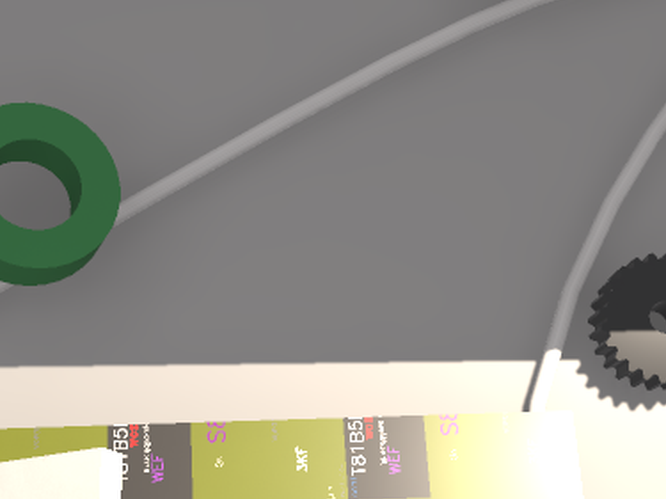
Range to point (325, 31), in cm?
50.0 centimeters
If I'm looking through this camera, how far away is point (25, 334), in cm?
46.4 centimeters
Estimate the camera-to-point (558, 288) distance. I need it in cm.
48.0 centimeters
